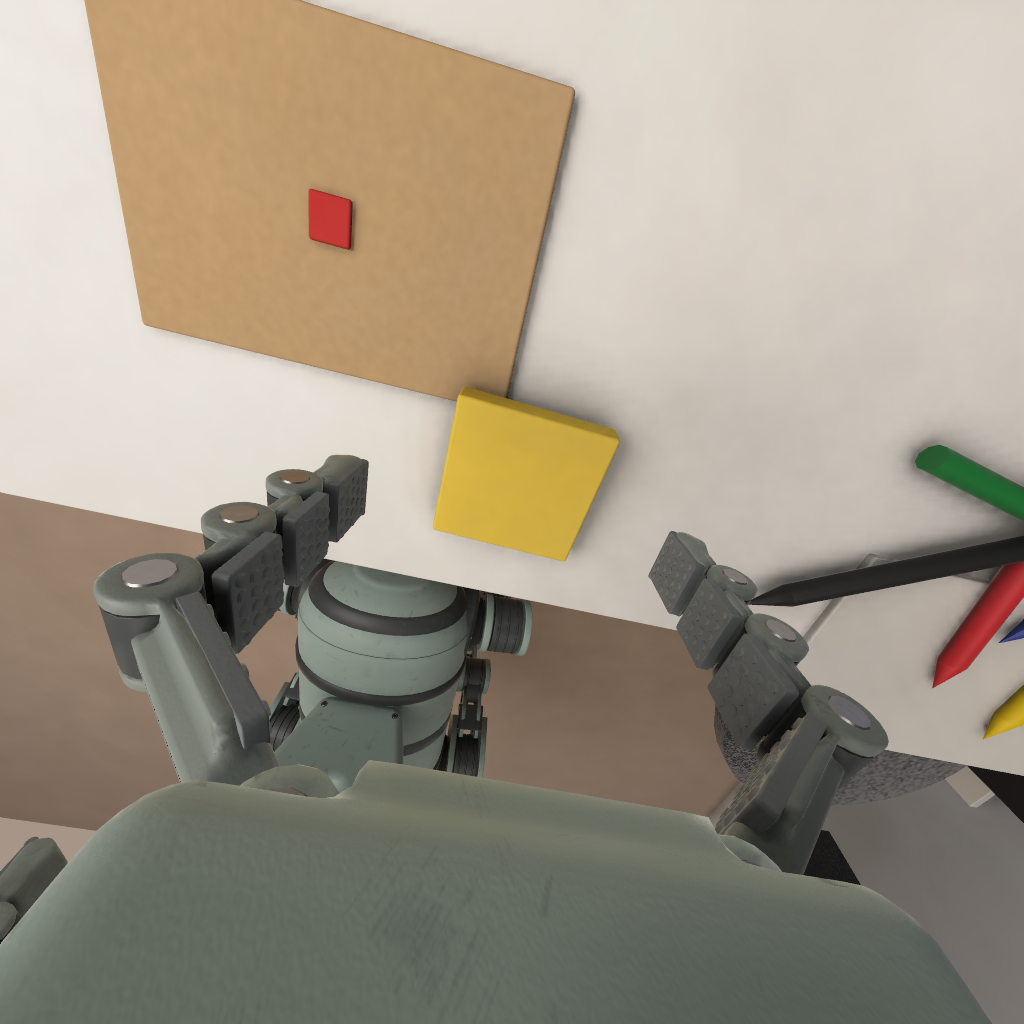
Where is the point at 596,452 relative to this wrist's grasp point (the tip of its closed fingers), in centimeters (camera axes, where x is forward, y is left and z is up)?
(6.1, -4.4, 3.6)

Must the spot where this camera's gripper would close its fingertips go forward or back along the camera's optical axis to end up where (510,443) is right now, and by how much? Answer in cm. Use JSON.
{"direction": "forward", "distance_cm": 6.1}

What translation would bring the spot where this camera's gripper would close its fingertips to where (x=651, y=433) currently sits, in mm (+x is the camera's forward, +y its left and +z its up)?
(83, -82, 51)

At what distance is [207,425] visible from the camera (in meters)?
0.237

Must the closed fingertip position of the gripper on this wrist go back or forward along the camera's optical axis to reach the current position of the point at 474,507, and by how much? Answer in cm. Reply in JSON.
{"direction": "forward", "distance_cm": 8.5}

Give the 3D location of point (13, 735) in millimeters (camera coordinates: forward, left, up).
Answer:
(1631, 2111, -946)

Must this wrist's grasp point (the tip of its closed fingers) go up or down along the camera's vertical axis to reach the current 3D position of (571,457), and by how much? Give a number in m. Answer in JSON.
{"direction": "up", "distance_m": 0.034}

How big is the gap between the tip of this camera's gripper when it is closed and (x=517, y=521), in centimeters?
8.9

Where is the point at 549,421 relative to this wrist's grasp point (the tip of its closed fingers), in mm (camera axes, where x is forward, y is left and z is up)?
(54, -18, 51)

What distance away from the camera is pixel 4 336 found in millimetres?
217

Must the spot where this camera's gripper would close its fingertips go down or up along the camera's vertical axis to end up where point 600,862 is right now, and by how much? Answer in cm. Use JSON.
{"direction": "down", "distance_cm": 3.0}

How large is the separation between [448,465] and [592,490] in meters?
0.084

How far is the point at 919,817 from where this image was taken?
109.0 centimetres

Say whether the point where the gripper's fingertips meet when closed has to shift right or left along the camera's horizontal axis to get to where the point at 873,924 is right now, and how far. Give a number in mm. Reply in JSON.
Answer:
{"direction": "right", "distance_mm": 33}

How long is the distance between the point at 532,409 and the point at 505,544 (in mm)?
88

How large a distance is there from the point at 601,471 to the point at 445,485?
0.297 feet

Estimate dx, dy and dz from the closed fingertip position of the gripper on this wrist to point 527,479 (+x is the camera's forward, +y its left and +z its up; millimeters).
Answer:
(73, -7, 22)

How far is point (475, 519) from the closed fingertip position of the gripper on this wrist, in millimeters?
93

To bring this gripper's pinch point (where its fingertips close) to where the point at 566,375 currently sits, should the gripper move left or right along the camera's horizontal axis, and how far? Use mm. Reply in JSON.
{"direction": "right", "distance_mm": 29}

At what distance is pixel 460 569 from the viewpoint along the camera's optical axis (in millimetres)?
281
